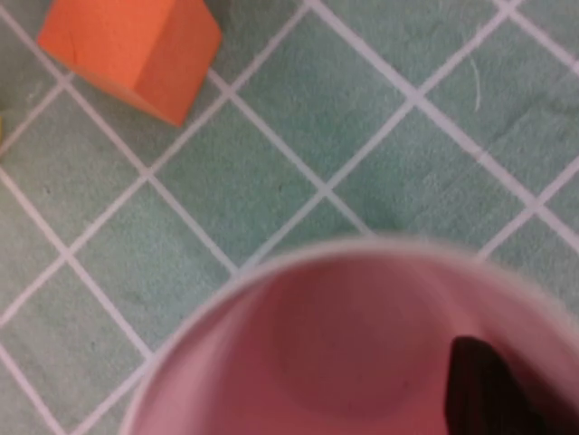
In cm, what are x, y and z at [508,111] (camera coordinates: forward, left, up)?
(18.0, -7.4, 3.7)

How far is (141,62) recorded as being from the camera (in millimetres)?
160

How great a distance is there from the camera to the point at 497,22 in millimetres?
185

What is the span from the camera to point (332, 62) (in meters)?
0.191

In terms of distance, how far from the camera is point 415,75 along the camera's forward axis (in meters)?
0.186

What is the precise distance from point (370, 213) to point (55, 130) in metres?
0.119

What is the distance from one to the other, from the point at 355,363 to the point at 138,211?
0.092m

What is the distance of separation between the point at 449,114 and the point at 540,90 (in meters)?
0.030

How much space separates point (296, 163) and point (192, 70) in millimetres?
47

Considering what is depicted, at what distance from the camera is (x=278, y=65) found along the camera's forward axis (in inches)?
7.63

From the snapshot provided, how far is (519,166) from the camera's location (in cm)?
17.7

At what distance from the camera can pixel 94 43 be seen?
0.163 meters

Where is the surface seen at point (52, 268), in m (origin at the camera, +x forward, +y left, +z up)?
(0.197, 0.082, -0.016)

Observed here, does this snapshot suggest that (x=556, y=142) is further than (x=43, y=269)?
No

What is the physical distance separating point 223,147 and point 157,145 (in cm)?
2.4

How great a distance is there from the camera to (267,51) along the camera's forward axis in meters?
0.195

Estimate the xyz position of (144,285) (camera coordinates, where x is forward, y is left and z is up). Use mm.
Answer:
(191, 48, -21)

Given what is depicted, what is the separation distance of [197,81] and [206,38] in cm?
1.5

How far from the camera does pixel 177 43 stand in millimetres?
170
